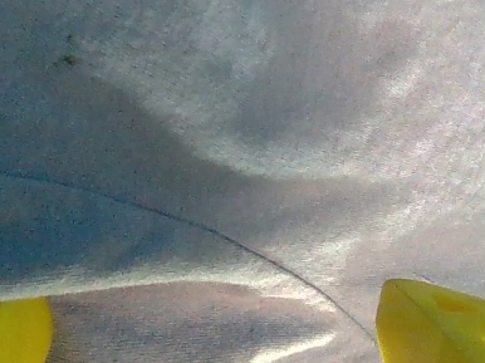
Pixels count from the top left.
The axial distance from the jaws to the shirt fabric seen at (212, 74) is 0.027 m.
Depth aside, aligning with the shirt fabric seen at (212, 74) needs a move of 0.001 m to the right and 0.036 m up.
